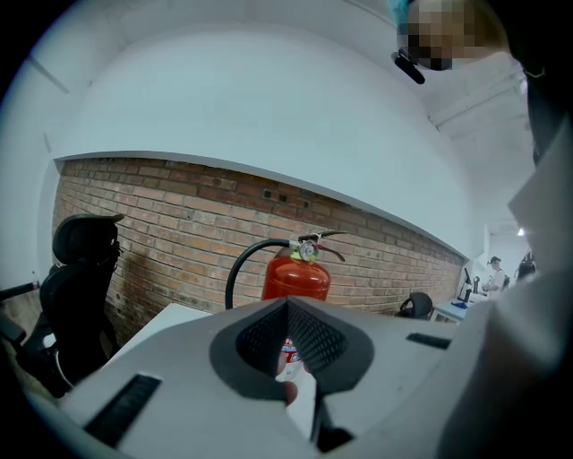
Need the camera-distance difference: point column 330, row 120 minus the hose near column 235, row 272. Answer: 303 millimetres
Need the camera-distance difference: point column 393, row 288 minus the fire extinguisher near column 295, row 278. Answer: 572 millimetres
Need the camera-distance difference: point column 339, row 266 minus point column 212, row 111. Answer: 269 millimetres
